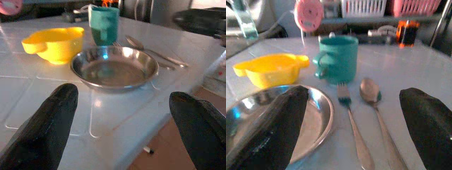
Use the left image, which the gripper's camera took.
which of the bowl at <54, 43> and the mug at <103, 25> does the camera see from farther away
the mug
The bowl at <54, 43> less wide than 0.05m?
no
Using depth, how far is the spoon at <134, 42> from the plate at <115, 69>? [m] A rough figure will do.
0.15m
